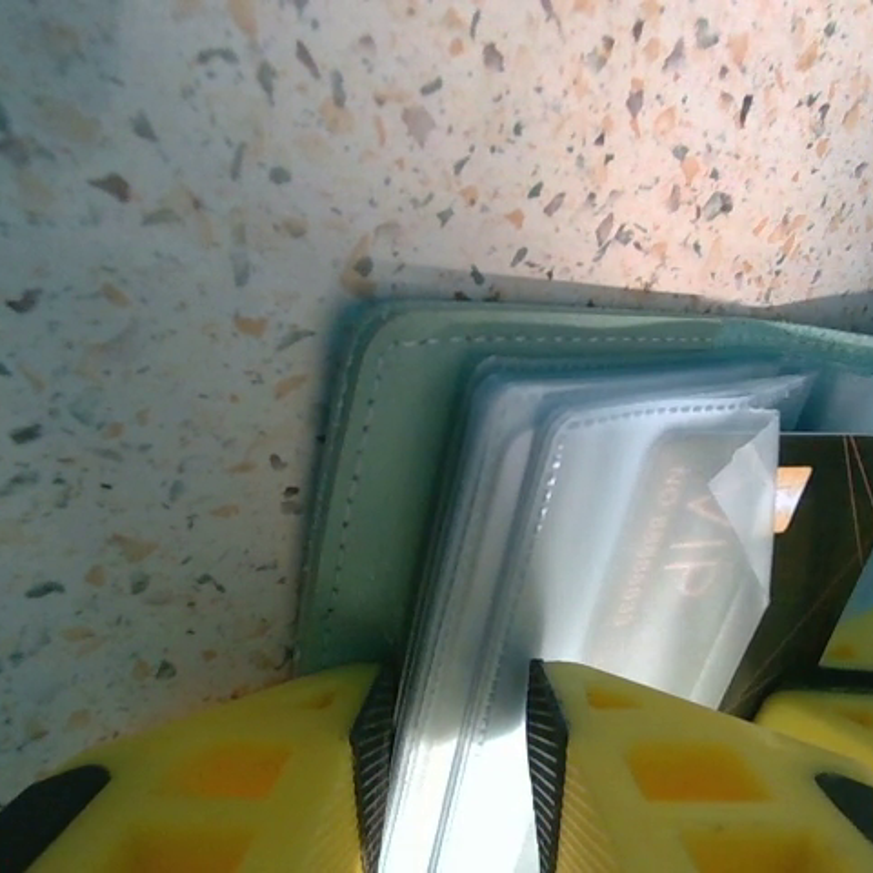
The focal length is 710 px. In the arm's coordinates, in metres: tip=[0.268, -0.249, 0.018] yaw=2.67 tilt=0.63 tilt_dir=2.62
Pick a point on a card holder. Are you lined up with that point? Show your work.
Card holder: at (386, 475)
Where the gripper would land if lowered straight down: (458, 695)
Gap right in the picture ≈ -0.007 m
Gap up in the picture ≈ 0.035 m
Picture right, in the arm's axes = (cos(yaw), sin(yaw)) = (cos(2.67), sin(2.67)) = (-0.891, 0.454)
Picture up, in the arm's axes = (-sin(yaw), cos(yaw)) = (-0.454, -0.891)
Move = gap right × picture right + gap up × picture up = -0.007 × (-0.891, 0.454) + 0.035 × (-0.454, -0.891) = (-0.010, -0.034) m
New position = tip + move = (0.268, -0.249) + (-0.010, -0.034) = (0.258, -0.283) m
Distance to move = √((-0.010)² + (-0.034)²) = 0.035 m
Lined up (within 0.02 m)? 0.035 ≥ 0.02, so no
